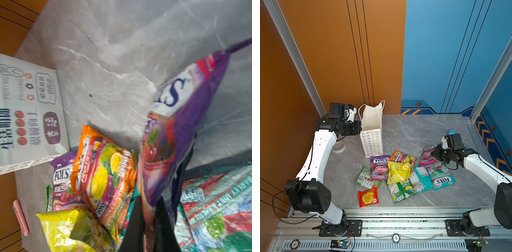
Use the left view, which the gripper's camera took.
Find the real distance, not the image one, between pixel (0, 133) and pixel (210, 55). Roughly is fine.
13 inches

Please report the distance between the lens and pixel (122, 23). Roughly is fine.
9 inches

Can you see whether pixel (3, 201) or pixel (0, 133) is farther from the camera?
pixel (3, 201)

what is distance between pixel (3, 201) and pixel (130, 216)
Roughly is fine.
31 inches

